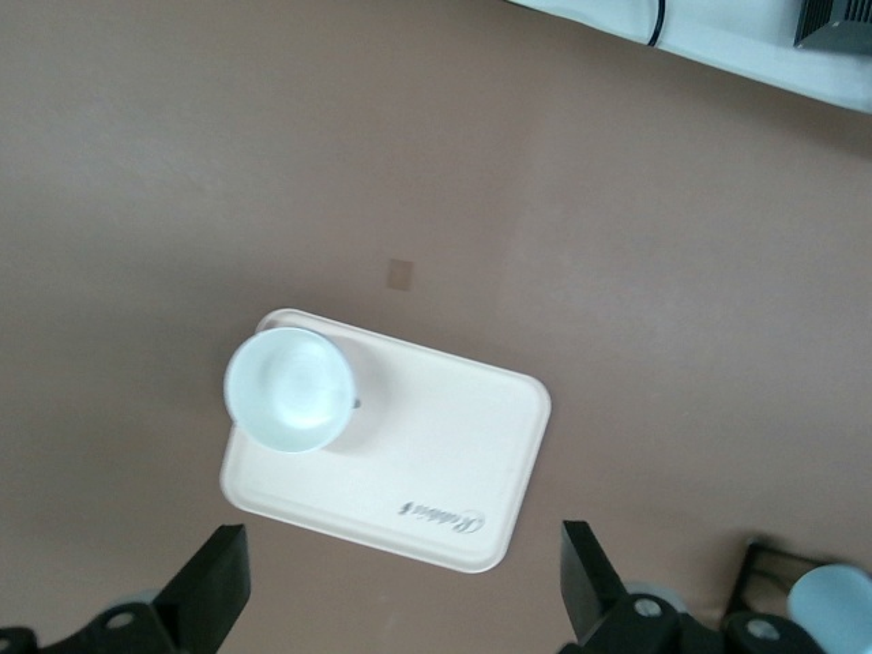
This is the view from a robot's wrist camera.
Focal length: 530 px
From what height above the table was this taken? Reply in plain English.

The lens's height over the table is 53.9cm.

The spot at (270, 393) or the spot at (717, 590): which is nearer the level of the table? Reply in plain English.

The one that's lower is the spot at (717, 590).

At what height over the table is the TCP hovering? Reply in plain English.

To bring its tips level with the table, the hand must descend 38.2cm.

